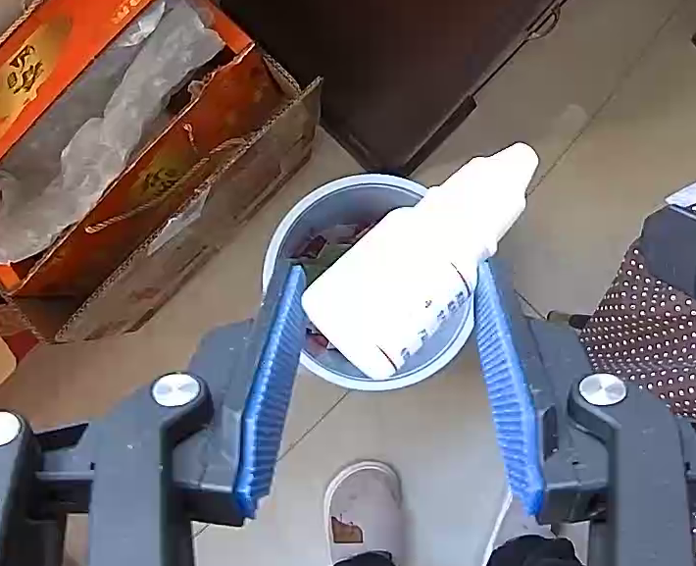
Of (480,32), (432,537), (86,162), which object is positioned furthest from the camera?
(432,537)

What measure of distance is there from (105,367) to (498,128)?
751mm

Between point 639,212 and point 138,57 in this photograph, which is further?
point 639,212

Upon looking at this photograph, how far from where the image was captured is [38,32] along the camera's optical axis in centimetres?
51.0

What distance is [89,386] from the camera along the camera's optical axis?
2.942 feet

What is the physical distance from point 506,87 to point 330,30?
435mm

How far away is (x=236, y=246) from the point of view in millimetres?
920

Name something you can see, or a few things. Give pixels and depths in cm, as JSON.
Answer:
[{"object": "white plastic bottle", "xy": [422, 262], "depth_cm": 11.6}, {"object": "grey trash bin", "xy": [289, 223], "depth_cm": 67.1}]

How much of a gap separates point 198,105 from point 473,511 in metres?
0.76

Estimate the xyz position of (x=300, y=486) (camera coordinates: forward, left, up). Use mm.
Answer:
(923, 77, -326)

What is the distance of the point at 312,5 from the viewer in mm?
628

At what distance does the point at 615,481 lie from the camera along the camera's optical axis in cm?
6.5

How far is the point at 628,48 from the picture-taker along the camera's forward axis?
3.259 feet

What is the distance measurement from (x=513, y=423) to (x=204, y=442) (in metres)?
0.04

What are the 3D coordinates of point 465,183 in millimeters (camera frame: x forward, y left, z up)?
(125, -25, 21)

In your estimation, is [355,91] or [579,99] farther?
[579,99]

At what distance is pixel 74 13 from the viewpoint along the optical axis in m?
0.49

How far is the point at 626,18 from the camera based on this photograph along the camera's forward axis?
99.5 centimetres
